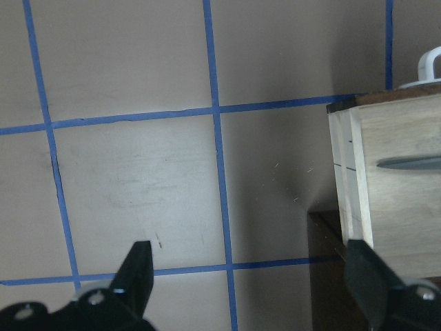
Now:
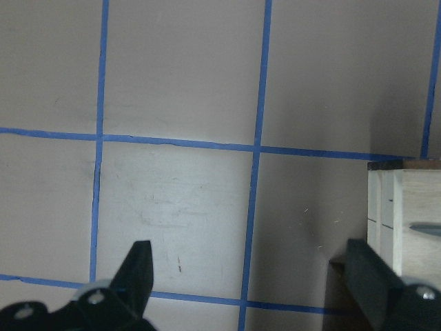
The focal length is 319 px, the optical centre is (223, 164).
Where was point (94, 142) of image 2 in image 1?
[44, 132]
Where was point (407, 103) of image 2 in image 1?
[365, 34]
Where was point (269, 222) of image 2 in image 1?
[241, 183]
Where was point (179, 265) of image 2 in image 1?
[158, 241]
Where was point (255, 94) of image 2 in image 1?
[204, 51]
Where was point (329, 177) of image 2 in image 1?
[294, 127]
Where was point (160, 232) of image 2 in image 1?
[132, 213]
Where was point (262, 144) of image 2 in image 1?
[220, 104]
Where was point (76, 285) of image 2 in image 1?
[59, 279]
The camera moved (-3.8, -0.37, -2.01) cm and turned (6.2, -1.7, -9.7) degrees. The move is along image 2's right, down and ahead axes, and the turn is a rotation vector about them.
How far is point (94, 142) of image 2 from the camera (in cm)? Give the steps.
Same point in image 1: (44, 132)
Lens distortion: small
With the camera's turn undone = (44, 132) rotated by (-6.2, 1.7, 9.7) degrees = (63, 139)
Disparity in x = 63 - 94 = -31 px
Pixels from centre = 63 - 223 = -160 px
Depth = (focal length * move right - pixels from centre * move ahead) / disparity = (319 * (-3.8) - (-160) * (-2.01)) / (-31) = (-1212.2 - 321.6) / (-31) = -1533.8 / (-31) = 49.5 cm
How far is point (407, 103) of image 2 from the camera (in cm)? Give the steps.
Same point in image 1: (365, 34)
Lens distortion: small
With the camera's turn undone = (365, 34) rotated by (-6.2, 1.7, 9.7) degrees = (388, 97)
Disparity in x = 388 - 407 = -19 px
Pixels from centre = 388 - 223 = 165 px
Depth = (focal length * move right - pixels from centre * move ahead) / disparity = (319 * (-3.8) - 165 * (-2.01)) / (-19) = (-1212.2 - (-331.65)) / (-19) = -880.55 / (-19) = 46.3 cm
